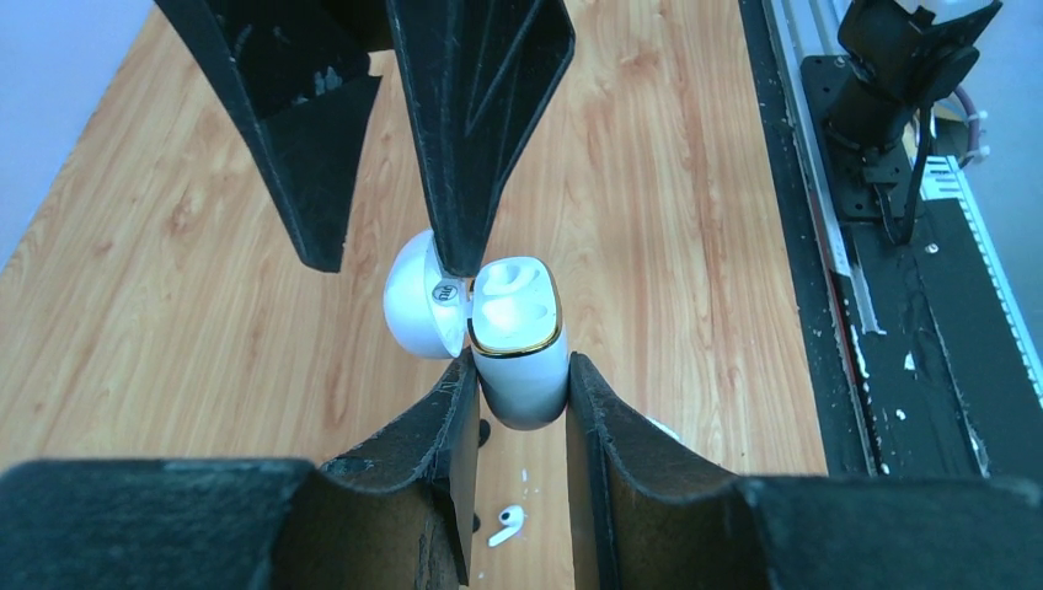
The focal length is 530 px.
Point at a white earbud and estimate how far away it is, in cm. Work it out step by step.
Pixel: (512, 515)
Endpoints: (501, 543), (517, 505)
Apparent size = √((517 - 501)² + (543 - 505)²) = 41 px
True size ≈ 2.6 cm
Depth = focal length · true size / apparent size = 530 · 2.6 / 41 = 33.6 cm
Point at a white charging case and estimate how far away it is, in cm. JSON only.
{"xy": [504, 310], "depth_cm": 11.7}
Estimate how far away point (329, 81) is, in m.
0.151
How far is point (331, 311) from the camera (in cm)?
44.7
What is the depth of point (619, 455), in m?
0.083
